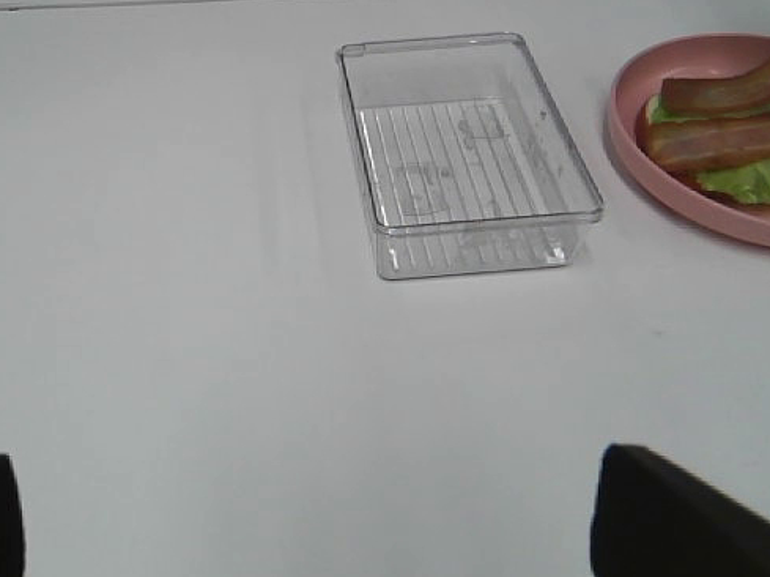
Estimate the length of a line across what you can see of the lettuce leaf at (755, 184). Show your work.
Actual span ≈ 2.6 cm
Opposite edges: (753, 164), (758, 202)
Span in the image = √((758 − 753)² + (202 − 164)²) = 38 px
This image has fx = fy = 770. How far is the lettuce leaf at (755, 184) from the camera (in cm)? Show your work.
Distance from the camera = focal length × actual span / span in the image = 770 × 2.6 / 38 = 52.7 cm
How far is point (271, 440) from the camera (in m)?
0.405
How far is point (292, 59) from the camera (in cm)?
63.0
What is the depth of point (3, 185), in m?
0.535
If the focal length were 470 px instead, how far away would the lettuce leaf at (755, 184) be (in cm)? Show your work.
Distance from the camera = focal length × actual span / span in the image = 470 × 2.6 / 38 = 32.2 cm
